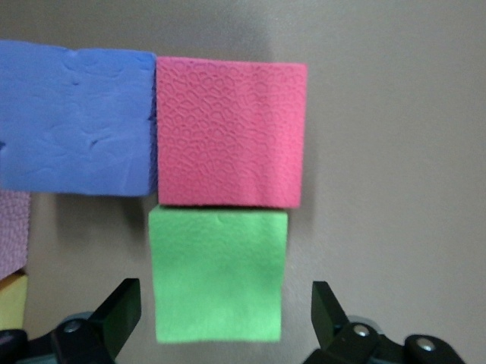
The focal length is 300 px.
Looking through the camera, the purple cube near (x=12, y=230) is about 163 mm away.
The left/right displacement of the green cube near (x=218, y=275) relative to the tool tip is 2 mm to the left.
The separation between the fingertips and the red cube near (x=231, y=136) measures 94 mm.
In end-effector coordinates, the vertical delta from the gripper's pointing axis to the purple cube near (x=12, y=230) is 37 mm up.
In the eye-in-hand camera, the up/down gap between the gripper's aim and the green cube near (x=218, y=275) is 24 mm up.
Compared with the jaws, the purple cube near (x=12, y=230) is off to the left.
